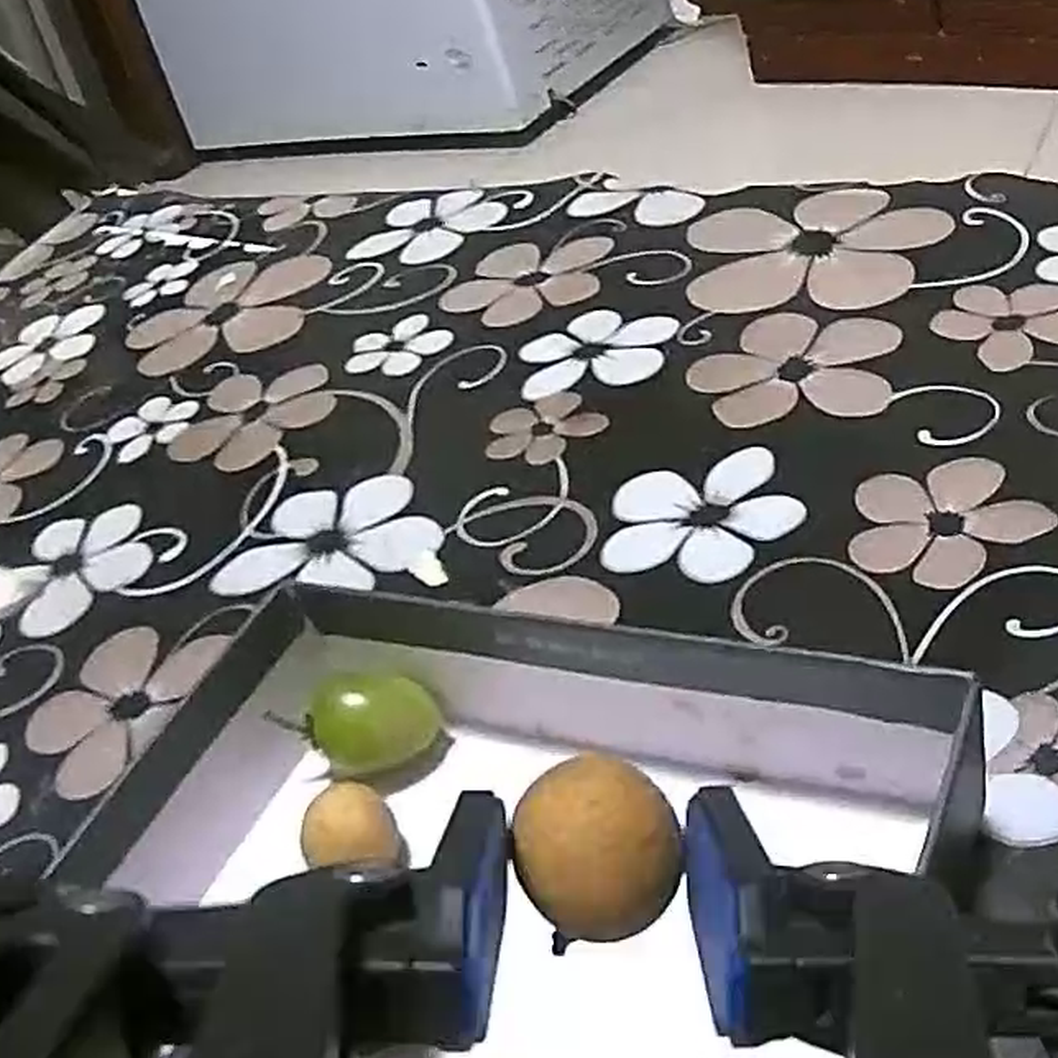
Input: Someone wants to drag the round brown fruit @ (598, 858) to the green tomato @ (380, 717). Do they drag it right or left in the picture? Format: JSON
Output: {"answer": "left"}
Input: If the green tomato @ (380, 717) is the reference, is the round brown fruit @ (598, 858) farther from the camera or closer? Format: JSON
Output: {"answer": "closer"}
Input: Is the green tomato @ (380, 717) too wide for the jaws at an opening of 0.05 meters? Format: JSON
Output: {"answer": false}
